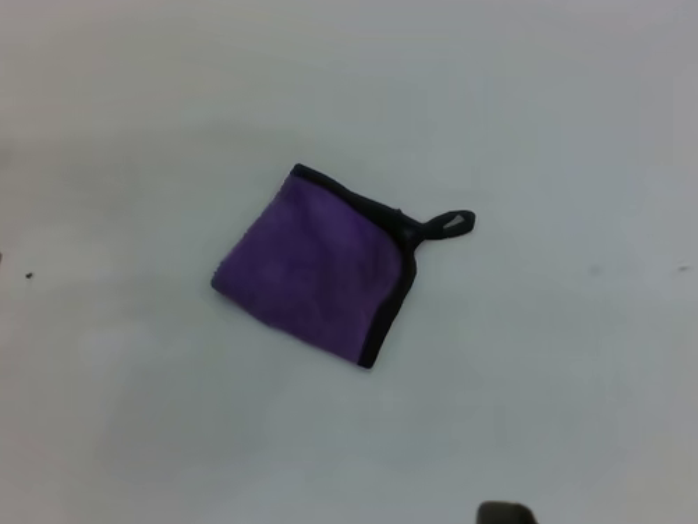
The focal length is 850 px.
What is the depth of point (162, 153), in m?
0.61
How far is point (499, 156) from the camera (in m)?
0.62
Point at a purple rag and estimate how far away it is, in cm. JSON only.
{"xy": [321, 269], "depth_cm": 55.0}
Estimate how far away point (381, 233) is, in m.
0.57
